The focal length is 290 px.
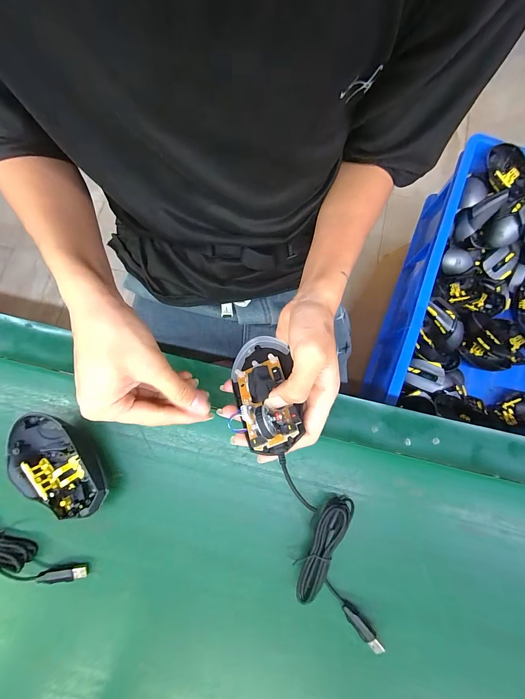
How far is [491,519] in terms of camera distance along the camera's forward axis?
0.997 ft

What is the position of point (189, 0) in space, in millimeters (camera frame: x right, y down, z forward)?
(-37, -178, 147)

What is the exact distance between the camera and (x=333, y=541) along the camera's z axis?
292 millimetres

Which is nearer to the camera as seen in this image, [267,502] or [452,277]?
[267,502]

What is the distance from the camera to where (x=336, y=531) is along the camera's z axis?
0.29 m

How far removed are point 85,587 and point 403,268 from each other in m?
0.81

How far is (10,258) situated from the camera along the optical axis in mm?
1195

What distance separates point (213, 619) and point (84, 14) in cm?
50.0

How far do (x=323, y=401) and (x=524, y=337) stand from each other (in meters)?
0.66

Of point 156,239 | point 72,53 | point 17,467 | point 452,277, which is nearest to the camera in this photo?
point 72,53

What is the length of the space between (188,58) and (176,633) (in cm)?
50.0

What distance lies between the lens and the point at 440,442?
323 mm

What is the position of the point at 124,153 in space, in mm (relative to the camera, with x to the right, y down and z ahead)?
(-115, -164, 240)

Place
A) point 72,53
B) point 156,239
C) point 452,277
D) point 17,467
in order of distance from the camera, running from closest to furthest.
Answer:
point 72,53 → point 17,467 → point 156,239 → point 452,277

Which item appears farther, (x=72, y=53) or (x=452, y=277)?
(x=452, y=277)

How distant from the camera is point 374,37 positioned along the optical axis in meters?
0.17

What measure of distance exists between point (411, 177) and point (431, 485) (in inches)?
13.25

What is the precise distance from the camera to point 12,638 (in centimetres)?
29.3

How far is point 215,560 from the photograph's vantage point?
0.33 meters

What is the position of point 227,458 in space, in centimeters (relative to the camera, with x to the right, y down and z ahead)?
(-3.9, 12.3, 32.6)

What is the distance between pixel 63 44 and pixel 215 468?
0.35 meters

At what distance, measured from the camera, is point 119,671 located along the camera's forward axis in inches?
11.63

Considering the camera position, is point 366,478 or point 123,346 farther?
point 366,478
